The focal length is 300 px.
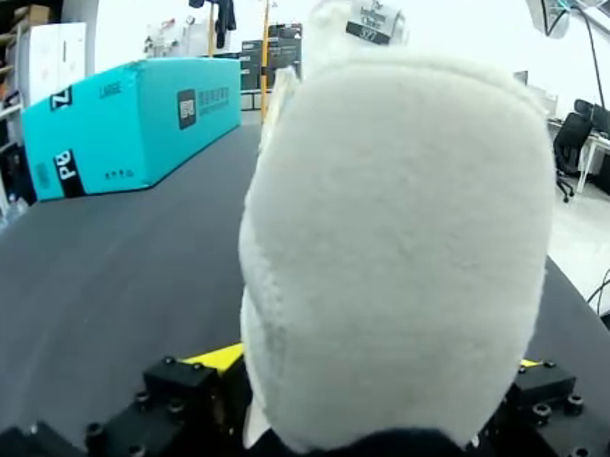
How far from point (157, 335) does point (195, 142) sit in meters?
0.37

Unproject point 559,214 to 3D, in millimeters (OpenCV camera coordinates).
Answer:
(2187, -161, 1839)

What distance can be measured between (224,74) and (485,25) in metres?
3.19

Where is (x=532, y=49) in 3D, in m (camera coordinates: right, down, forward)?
(2.435, -2.144, 2.090)

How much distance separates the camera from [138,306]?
0.16 meters

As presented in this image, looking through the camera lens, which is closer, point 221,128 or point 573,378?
point 573,378

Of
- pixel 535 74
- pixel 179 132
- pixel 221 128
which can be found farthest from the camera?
pixel 535 74

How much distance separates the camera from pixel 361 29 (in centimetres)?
13.8

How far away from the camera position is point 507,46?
2171 mm

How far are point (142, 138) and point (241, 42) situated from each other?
2764 mm

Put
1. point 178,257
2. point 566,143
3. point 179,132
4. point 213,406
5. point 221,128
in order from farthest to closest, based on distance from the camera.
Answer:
point 566,143 → point 221,128 → point 179,132 → point 178,257 → point 213,406

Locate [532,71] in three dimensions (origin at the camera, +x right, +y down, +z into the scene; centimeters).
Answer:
(247.2, -189.1, 222.1)

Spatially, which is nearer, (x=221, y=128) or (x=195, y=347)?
(x=195, y=347)

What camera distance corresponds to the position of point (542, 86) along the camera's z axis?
226.9 centimetres

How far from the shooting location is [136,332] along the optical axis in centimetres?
14.0

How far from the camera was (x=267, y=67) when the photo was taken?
2.41 meters

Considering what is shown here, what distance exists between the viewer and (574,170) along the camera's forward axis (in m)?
2.00

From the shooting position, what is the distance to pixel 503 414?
5.4 cm

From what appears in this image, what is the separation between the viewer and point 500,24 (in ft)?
6.76

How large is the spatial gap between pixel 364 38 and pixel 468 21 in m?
3.32

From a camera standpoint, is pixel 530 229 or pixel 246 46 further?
pixel 246 46

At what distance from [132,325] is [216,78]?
0.47 m

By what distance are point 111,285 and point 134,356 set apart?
73 mm
